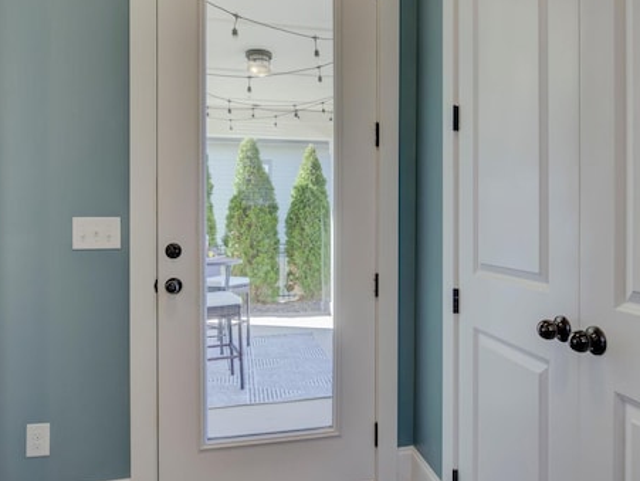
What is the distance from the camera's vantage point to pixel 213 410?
1943mm

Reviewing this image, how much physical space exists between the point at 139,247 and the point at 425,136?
3.99 ft

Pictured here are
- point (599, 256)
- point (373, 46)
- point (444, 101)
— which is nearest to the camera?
point (599, 256)

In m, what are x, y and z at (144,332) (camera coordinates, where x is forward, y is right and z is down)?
(1.84, -0.67, 0.35)

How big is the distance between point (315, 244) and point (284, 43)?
0.87 metres

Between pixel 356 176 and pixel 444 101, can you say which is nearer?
pixel 444 101

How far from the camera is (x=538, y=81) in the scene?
45.2 inches

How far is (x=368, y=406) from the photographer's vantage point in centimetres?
202

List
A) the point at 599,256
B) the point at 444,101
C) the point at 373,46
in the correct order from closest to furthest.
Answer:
the point at 599,256, the point at 444,101, the point at 373,46

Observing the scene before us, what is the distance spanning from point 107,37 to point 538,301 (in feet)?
5.78

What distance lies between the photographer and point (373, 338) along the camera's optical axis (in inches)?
79.3

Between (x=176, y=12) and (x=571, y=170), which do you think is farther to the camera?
(x=176, y=12)

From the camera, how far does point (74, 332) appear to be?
1.82 m

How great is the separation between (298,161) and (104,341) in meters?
1.03

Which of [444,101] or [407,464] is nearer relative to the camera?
[444,101]

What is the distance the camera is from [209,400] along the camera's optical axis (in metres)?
1.94

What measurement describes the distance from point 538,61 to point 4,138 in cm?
182

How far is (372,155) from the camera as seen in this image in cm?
195

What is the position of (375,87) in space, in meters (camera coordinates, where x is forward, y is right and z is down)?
(1.93, 0.24, -0.66)

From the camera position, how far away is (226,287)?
6.36 feet

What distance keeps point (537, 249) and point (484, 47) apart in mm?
664

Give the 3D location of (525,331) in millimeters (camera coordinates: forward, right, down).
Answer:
(1258, 566, 247)

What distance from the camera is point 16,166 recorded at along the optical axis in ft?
5.74
